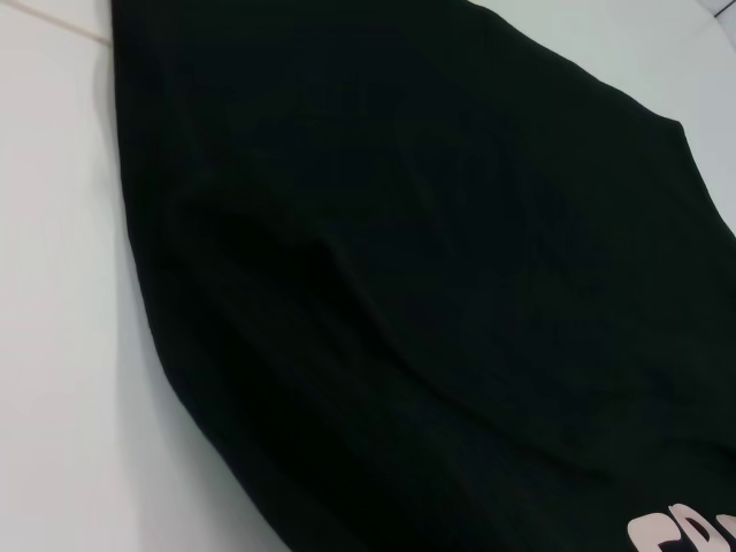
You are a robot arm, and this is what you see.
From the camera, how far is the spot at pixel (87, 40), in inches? About 10.5 inches.
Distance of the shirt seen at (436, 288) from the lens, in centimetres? About 31.7 centimetres.
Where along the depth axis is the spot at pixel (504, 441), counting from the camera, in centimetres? About 28.9 centimetres.
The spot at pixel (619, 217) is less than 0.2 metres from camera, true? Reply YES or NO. NO.
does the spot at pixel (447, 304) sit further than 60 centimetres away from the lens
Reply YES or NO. NO.
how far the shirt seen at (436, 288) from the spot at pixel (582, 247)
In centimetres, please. About 13.9 centimetres.
